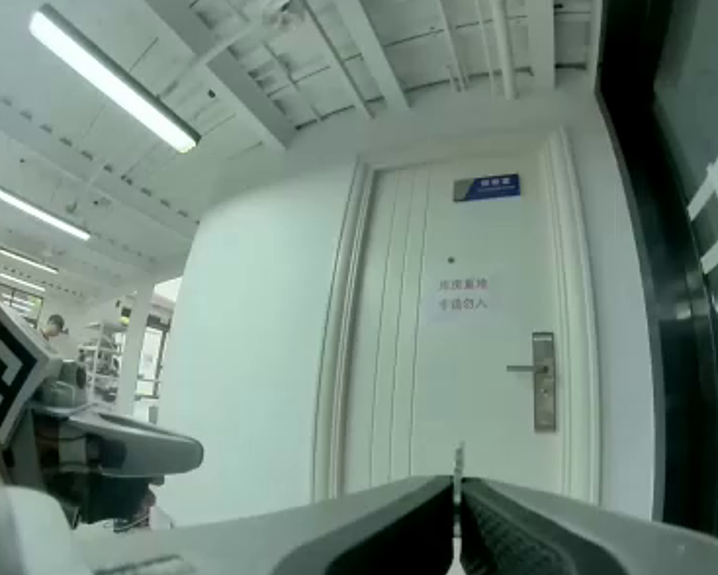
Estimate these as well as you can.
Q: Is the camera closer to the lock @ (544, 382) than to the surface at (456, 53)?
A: Yes.
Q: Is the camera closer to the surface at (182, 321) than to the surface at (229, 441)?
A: No.
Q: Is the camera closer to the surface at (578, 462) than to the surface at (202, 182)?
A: Yes.
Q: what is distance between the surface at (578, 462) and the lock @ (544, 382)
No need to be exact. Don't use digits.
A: Twenty-eight centimetres.
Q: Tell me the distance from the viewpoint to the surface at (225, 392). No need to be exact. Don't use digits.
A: One hundred fifty-one centimetres.
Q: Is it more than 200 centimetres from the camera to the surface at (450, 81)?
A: No.
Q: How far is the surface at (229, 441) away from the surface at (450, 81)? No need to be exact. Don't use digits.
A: Two hundred twenty centimetres.
